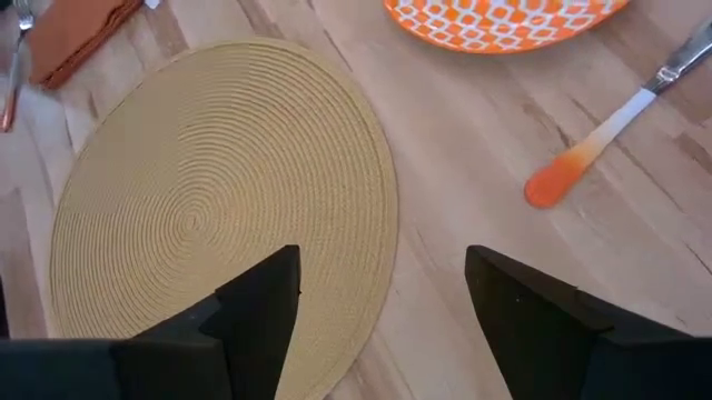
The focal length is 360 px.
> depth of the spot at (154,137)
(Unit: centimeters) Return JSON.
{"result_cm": 36.5}
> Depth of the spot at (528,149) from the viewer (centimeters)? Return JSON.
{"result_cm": 24.7}
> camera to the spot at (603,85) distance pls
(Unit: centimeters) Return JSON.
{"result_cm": 24.0}
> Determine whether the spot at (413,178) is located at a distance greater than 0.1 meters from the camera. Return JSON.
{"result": true}
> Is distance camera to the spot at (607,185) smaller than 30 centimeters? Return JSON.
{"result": true}
